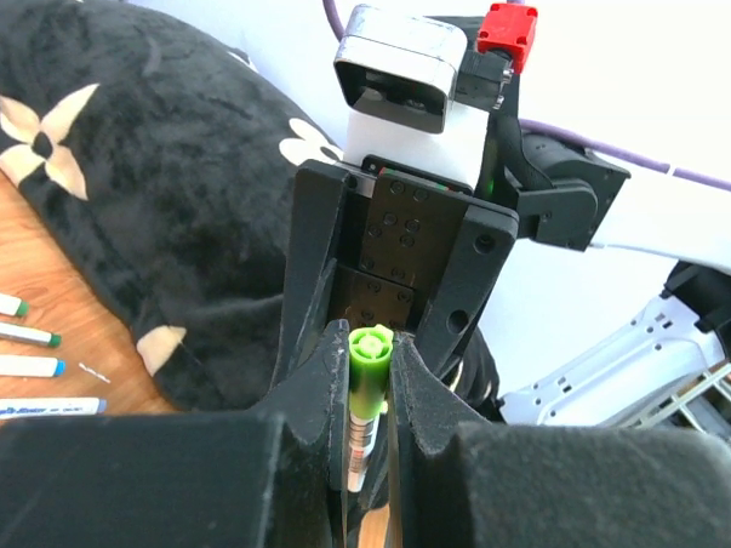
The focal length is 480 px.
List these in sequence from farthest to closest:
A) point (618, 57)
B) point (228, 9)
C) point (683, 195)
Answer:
point (228, 9)
point (618, 57)
point (683, 195)

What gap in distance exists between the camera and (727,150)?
62.6cm

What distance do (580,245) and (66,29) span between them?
0.493 meters

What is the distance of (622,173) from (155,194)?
35.8 centimetres

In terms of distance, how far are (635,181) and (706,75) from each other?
0.468 meters

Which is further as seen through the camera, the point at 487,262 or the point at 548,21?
the point at 548,21

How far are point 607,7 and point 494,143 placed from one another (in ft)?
1.690

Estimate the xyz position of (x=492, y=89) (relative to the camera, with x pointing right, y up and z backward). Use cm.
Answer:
(4.3, 6.2, -15.8)

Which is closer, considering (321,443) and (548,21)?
(321,443)

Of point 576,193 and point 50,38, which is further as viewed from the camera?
point 50,38

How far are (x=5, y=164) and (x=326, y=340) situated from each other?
0.482m

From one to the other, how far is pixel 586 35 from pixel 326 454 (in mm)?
721

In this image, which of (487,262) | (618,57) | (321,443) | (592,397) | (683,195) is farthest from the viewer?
(618,57)

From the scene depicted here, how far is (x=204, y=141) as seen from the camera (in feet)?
1.387

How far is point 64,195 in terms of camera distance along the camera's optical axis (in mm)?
444

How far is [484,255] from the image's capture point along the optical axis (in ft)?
0.586

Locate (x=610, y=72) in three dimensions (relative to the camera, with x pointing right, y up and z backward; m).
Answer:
(0.332, 0.274, -0.634)

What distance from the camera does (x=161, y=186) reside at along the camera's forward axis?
0.408 metres

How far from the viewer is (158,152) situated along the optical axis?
0.413 m

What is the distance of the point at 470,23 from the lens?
0.534 feet

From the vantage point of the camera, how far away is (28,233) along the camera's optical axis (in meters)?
0.425

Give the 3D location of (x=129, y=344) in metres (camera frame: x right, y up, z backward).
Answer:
(-0.205, -0.062, -0.411)

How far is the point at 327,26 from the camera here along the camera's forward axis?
0.683 metres
